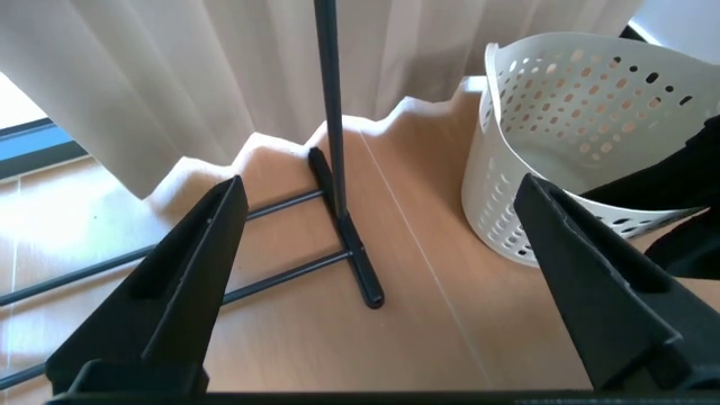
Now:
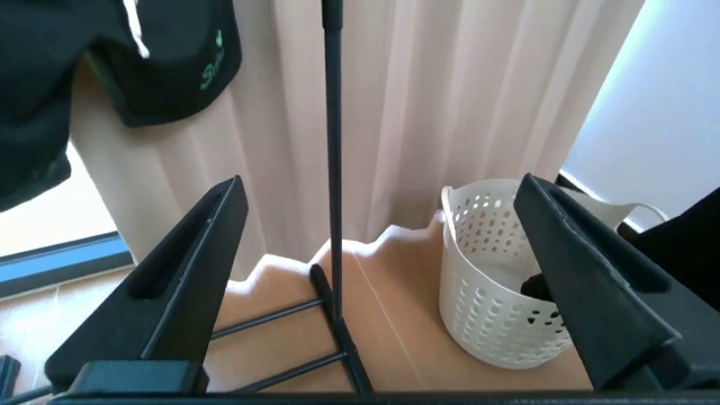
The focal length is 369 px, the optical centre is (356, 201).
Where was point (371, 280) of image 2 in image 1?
[381, 165]
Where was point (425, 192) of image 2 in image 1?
[451, 55]
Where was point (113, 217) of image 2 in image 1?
[28, 95]
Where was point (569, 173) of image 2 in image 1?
[639, 25]
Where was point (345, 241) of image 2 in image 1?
[349, 118]
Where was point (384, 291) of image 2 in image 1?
[396, 179]
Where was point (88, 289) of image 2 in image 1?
[53, 181]
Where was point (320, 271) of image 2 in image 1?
[320, 156]
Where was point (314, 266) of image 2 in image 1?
[312, 149]
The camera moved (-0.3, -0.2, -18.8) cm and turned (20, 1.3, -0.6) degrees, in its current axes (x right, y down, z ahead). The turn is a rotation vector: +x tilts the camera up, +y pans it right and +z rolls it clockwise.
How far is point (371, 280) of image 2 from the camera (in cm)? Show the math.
Same point in image 1: (381, 165)
Lens distortion: small
With the camera's turn undone = (381, 165) rotated by (-20, -1.3, 0.6) degrees = (373, 296)
Parallax in y = 296 − 280 = 16 px
Pixels from centre = 296 − 201 = 95 px
Depth = (focal length × move down − pixels from centre × move ahead) / parallax = (369 × (-0.2) − 95 × (-18.8)) / 16 = (-73.8 − (-1786)) / 16 = 1712.2 / 16 = 107.0 cm
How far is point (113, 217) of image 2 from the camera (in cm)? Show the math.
Same point in image 1: (28, 95)
Lens distortion: small
With the camera's turn undone = (28, 95) rotated by (-20, -1.3, 0.6) degrees = (26, 222)
Parallax in x = 26 − 113 = -87 px
Pixels from centre = 26 − 356 = -330 px
Depth = (focal length × move right − pixels from centre × move ahead) / parallax = (369 × (-0.3) − (-330) × (-18.8)) / (-87) = (-110.7 − 6204) / (-87) = -6314.7 / (-87) = 72.6 cm
